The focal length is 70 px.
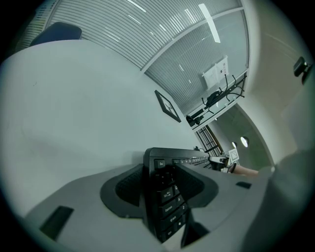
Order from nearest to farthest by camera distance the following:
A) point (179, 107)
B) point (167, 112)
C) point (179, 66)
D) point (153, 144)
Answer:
point (153, 144), point (167, 112), point (179, 66), point (179, 107)

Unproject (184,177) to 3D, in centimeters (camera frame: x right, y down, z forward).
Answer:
(3.5, 6.7, 8.1)

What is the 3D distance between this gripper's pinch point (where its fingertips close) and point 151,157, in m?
0.020

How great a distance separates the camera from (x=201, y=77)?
30.81 inches

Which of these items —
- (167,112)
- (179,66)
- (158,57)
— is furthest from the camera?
(179,66)

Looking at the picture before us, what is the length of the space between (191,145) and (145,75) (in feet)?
2.186

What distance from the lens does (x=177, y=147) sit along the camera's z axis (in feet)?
0.760

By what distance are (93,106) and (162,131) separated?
179 millimetres

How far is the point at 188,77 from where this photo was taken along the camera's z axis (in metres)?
0.762

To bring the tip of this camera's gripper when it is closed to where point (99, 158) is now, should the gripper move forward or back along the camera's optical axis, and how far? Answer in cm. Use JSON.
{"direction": "back", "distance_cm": 3.8}

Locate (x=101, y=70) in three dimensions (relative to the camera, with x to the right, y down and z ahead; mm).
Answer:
(-171, -167, 163)

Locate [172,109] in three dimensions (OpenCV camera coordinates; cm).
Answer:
(9.5, -10.3, 45.6)

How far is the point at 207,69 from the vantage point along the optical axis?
682 millimetres

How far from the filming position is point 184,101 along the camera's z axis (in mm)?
1072

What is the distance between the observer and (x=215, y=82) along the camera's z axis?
83.7 cm

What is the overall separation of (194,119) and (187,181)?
3.186 ft

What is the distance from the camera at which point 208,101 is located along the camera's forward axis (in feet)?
2.711

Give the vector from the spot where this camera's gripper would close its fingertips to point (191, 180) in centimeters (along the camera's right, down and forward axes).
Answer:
(3.0, 0.8, -4.2)

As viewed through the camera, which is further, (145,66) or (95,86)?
(145,66)

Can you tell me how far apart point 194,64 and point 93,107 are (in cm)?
98.6

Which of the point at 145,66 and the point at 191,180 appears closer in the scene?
the point at 191,180

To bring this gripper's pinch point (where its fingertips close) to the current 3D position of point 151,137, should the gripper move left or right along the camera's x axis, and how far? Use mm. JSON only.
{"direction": "left", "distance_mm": 22}

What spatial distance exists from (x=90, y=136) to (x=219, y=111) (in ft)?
7.958

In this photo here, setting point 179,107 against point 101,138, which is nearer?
point 101,138

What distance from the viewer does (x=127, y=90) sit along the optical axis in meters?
0.210

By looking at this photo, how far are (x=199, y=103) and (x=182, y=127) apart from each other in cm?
104.8

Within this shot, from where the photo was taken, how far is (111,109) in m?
0.126
